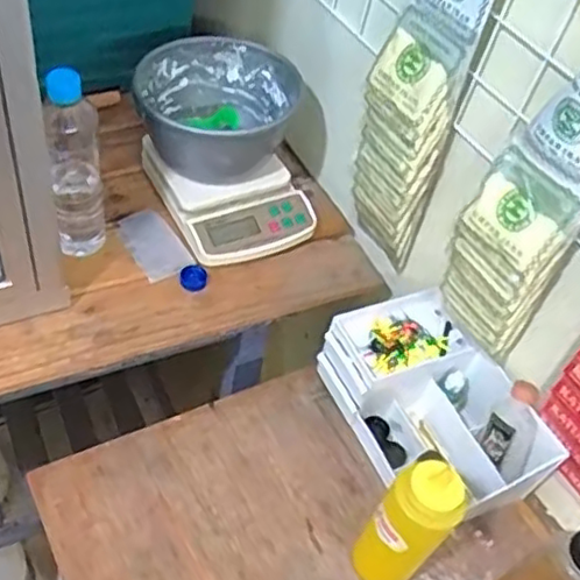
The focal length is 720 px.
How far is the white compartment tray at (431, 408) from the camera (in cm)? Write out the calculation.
Edges: (352, 311), (507, 503)
True size ≈ 27.1 cm
Size in the image = √((507 − 352)² + (503 − 311)²) = 247 px
Distance from the camera = focal length × true size ÷ size in the image = 720 × 27.1 ÷ 247 = 79.0 cm
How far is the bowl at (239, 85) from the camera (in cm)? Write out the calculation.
Edges: (131, 90), (303, 90)
True size ≈ 21.1 cm
Size in the image = 303 − 131 = 172 px
Distance from the camera = focal length × true size ÷ size in the image = 720 × 21.1 ÷ 172 = 88.3 cm
